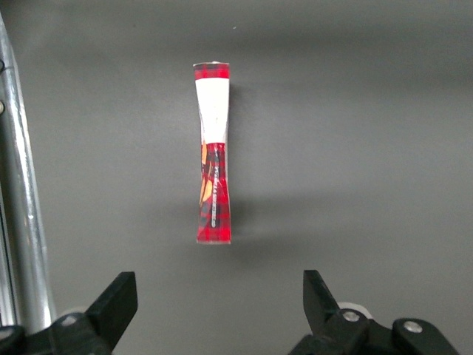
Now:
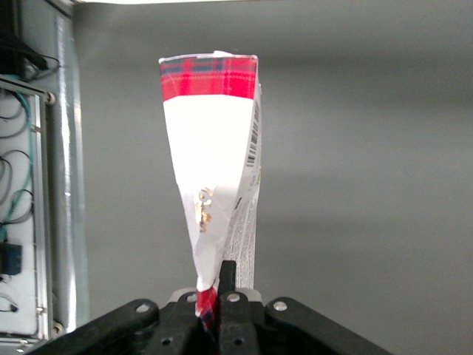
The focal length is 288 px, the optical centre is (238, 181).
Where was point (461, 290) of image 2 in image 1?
out of view
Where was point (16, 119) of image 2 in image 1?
out of view
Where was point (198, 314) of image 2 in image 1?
on the gripper
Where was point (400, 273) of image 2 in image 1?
[451, 290]
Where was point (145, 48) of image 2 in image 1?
[111, 32]
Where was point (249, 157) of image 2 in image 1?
moved
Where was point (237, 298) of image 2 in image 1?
on the gripper
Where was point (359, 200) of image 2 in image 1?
[398, 207]
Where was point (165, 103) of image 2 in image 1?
moved
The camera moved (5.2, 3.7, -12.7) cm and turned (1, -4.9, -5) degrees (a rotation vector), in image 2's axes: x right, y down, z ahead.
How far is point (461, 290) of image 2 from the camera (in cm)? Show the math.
In image 1: out of view, so can't triangulate
Depth: about 55.6 cm
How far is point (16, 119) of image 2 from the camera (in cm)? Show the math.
In image 1: out of view, so can't triangulate
Depth: about 55.7 cm
